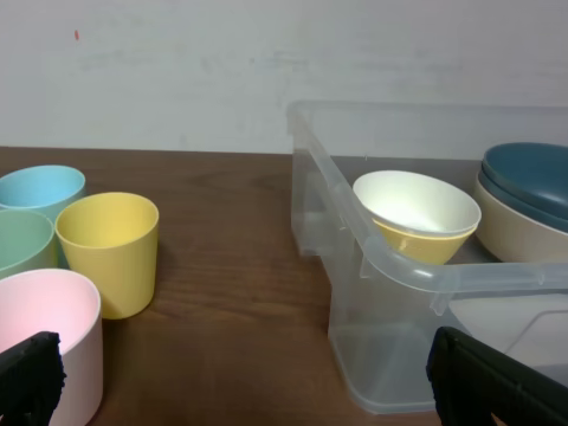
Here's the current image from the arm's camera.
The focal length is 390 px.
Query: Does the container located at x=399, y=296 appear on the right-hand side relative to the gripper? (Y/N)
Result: Y
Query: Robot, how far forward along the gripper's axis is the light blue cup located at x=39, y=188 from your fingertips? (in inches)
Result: 10.3
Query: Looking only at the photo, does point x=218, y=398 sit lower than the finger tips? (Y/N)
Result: Y
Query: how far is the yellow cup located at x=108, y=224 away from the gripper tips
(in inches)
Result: 10.4
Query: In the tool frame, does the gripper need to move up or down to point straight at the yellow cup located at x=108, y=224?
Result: down
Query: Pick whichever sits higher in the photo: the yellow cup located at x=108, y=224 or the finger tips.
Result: the yellow cup located at x=108, y=224
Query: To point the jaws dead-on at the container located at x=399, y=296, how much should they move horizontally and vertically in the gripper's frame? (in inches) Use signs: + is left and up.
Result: (-3.1, -1.8)
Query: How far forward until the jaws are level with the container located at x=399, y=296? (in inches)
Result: 3.2
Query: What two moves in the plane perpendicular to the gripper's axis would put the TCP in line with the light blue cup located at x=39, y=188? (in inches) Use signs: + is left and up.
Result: (+7.3, -2.5)
